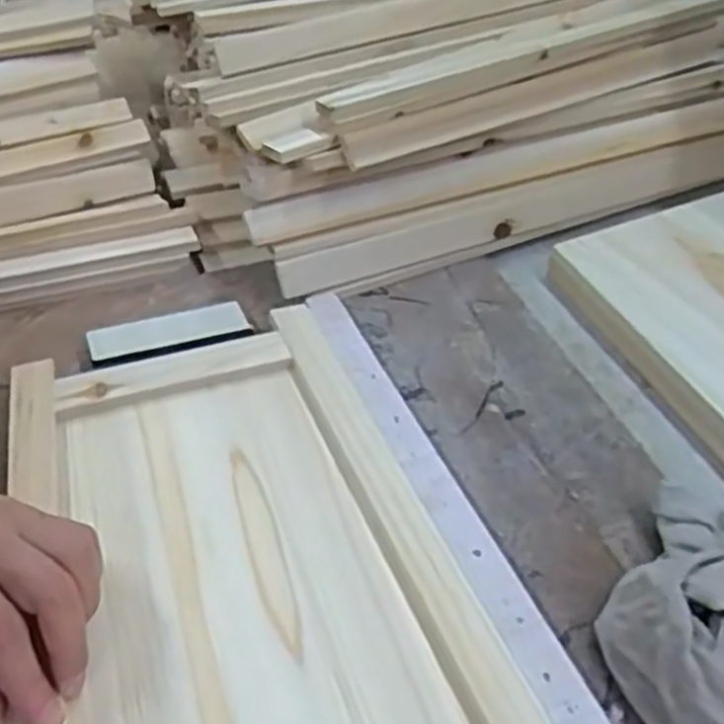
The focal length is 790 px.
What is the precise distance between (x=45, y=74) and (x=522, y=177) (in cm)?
42.7

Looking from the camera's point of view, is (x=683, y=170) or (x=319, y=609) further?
(x=683, y=170)

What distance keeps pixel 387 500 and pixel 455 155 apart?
29.3cm

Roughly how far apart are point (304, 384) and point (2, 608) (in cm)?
23.1

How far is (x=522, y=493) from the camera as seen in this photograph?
48.9 centimetres

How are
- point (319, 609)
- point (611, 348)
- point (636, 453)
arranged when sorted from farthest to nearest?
1. point (611, 348)
2. point (636, 453)
3. point (319, 609)

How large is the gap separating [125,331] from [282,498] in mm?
175

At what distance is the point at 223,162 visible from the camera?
26.23 inches

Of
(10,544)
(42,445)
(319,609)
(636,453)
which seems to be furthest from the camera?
(636,453)

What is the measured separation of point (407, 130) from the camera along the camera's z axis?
0.585m

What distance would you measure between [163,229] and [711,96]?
19.52 inches

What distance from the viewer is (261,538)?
448mm

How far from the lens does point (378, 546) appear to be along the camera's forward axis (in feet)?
1.451

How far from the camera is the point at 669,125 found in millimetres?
695

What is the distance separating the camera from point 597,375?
57.5cm

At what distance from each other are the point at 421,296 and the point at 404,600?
0.848 ft

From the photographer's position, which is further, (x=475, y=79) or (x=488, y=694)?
(x=475, y=79)

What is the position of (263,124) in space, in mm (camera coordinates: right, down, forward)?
(-76, -182, 585)

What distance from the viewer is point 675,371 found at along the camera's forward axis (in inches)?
21.76

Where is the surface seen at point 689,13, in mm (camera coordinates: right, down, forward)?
(295, -316, 718)

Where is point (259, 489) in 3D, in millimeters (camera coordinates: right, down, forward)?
(-61, 74, 469)

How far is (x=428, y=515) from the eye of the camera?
0.450 meters
